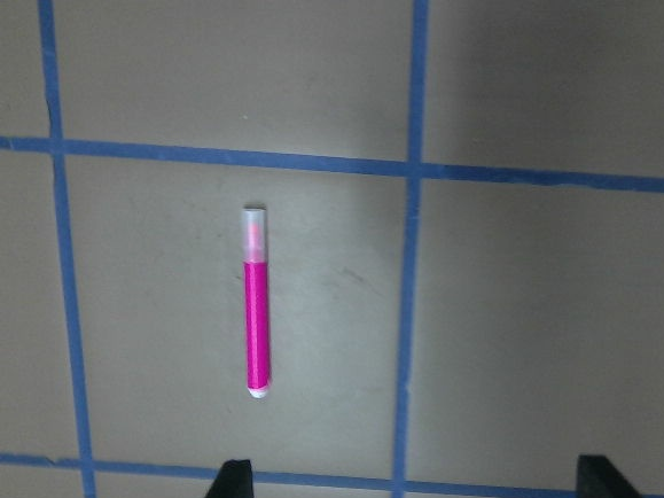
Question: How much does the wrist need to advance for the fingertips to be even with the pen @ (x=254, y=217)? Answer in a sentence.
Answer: Along where the gripper points, the separation between its tips and the pen @ (x=254, y=217) is 21.4 cm.

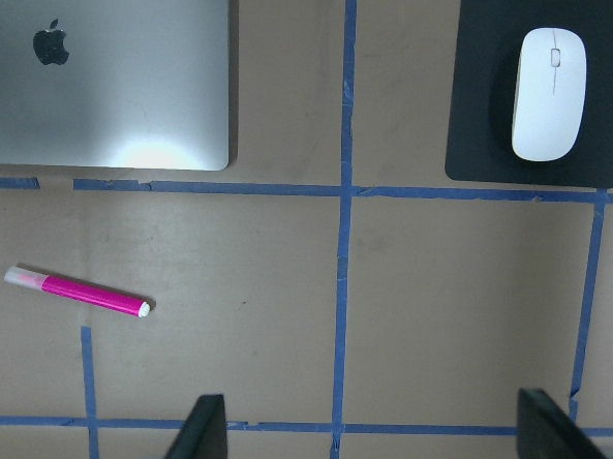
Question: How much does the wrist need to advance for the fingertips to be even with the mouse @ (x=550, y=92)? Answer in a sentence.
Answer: Along where the gripper points, the separation between its tips and the mouse @ (x=550, y=92) is 26.6 cm.

